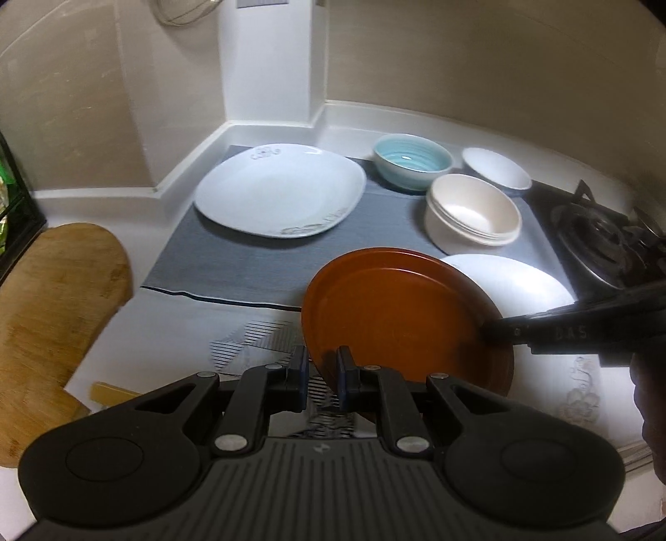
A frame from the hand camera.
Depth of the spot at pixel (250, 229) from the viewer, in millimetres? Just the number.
327
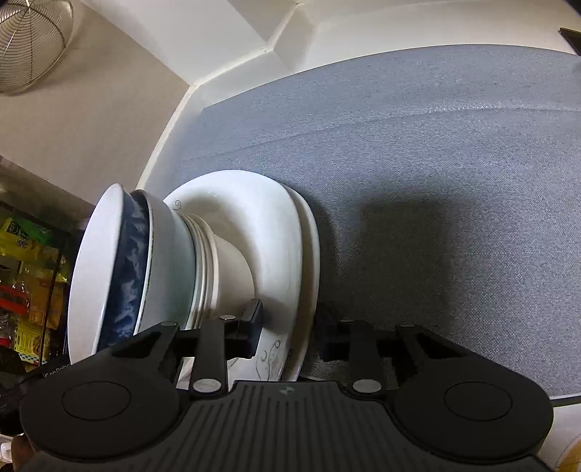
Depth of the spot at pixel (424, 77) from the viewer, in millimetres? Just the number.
184
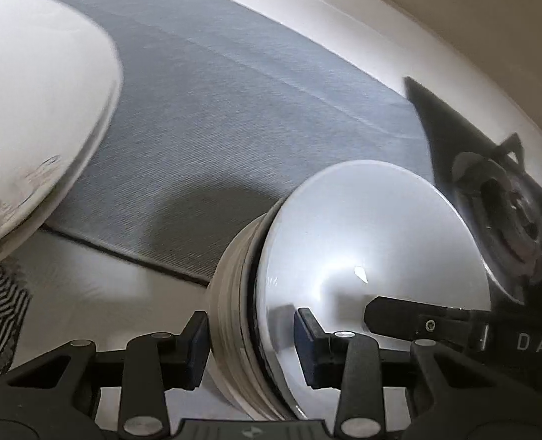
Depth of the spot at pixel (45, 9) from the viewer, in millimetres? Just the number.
192
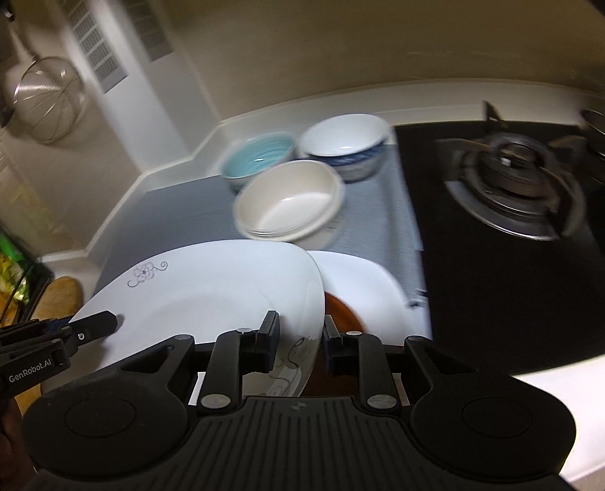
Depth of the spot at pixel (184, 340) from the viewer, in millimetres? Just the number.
83
